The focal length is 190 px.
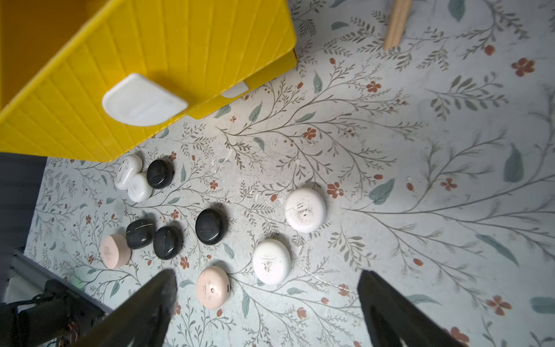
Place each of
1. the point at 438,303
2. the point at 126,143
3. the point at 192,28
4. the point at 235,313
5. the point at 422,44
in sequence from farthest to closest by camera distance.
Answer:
the point at 235,313, the point at 422,44, the point at 438,303, the point at 126,143, the point at 192,28

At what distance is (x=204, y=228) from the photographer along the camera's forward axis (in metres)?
0.279

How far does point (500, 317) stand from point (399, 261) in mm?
82

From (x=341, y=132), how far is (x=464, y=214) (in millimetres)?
144

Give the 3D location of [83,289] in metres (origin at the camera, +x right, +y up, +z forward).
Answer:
(-0.371, -0.224, 0.389)

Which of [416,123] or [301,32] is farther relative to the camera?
[301,32]

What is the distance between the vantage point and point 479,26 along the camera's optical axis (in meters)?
0.207

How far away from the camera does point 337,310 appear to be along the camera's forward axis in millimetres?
221

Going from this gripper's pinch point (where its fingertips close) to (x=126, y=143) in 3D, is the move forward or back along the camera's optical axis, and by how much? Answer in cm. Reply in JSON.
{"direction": "forward", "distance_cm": 5.8}

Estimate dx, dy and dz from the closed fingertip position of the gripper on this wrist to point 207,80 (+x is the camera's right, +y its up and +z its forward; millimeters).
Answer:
(-39, 102, 25)

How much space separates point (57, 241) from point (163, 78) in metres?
0.581

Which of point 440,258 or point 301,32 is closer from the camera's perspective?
point 440,258

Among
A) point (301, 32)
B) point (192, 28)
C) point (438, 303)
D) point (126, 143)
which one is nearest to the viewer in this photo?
point (192, 28)

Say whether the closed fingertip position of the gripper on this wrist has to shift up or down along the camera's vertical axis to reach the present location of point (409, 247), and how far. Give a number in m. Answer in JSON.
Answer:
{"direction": "down", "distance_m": 0.026}

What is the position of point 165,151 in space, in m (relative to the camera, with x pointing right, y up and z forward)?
(-0.191, 0.032, 0.361)

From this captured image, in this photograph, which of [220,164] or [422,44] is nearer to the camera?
[422,44]

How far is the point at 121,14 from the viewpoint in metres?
0.075

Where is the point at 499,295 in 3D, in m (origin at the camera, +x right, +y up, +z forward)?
(0.208, -0.105, 0.175)

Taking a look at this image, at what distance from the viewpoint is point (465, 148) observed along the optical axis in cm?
19.8

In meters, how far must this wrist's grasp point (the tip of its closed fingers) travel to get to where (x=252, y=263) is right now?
0.188

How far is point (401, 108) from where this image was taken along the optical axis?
0.225 m

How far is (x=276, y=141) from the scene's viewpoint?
27.9 centimetres

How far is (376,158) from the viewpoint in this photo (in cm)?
22.8

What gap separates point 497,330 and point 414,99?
0.216 metres

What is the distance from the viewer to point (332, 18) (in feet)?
0.891

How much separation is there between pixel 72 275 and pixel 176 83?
1.730ft

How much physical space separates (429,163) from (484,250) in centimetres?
8.7
